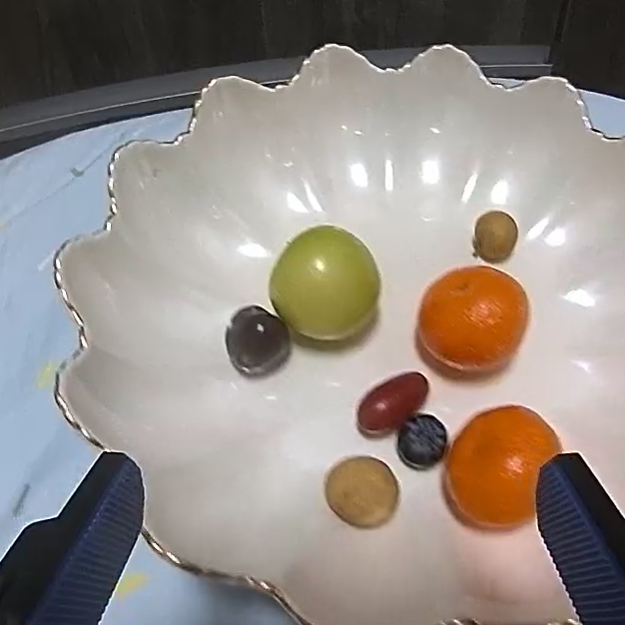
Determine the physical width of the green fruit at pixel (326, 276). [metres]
Best guess: 0.047 metres.
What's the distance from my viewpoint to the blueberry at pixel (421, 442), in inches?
The depth is 9.4 inches.
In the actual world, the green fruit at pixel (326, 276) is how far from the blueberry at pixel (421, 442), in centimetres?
My estimate is 7.7 centimetres.
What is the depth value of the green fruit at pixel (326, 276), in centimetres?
Maybe 25.1 centimetres.
